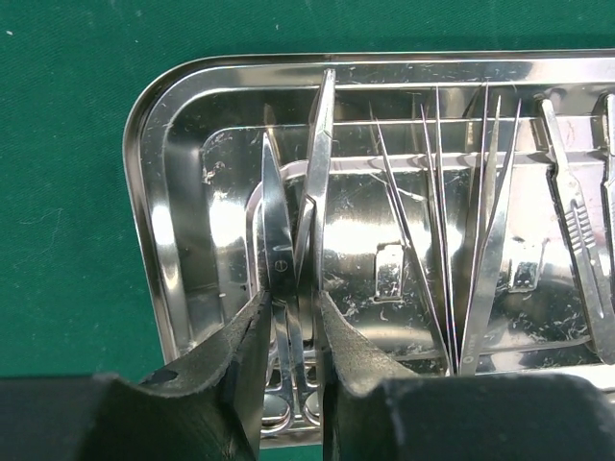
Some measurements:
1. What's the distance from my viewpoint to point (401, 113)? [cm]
13.4 centimetres
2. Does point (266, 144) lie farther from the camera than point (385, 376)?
yep
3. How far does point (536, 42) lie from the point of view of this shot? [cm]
13.0 centimetres
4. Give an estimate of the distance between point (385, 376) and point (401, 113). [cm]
9.6 centimetres
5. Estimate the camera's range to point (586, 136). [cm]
14.1 centimetres
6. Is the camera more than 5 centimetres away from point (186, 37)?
yep
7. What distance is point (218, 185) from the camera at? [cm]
13.8 centimetres
